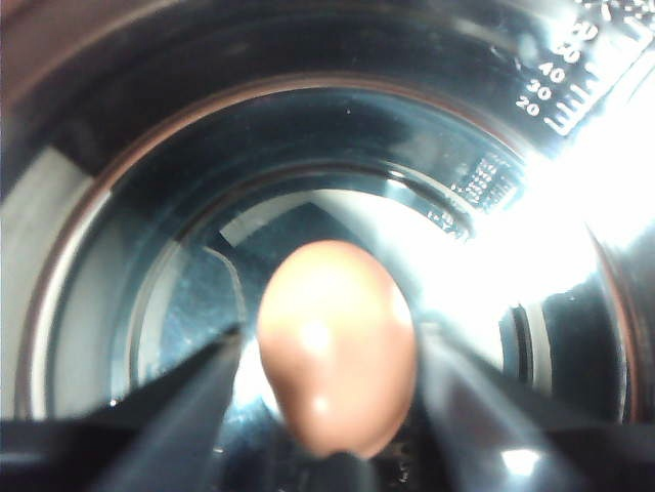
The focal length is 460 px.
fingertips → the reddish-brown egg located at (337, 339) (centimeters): 2.2
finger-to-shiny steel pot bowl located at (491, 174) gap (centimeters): 7.6
